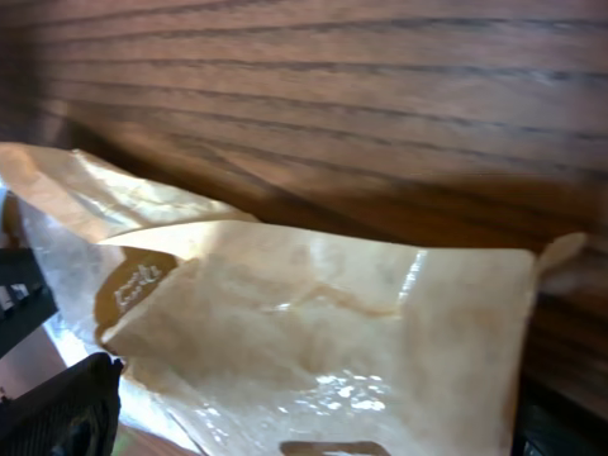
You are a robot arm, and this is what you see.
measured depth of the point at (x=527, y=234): 3 inches
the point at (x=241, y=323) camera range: 4 inches
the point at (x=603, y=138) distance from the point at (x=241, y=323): 3 inches
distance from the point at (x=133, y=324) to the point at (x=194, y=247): 1 inch
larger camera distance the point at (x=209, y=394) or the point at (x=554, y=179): the point at (x=209, y=394)
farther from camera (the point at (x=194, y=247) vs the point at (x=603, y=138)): the point at (x=194, y=247)
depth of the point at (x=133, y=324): 4 inches
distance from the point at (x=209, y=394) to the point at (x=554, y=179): 4 inches
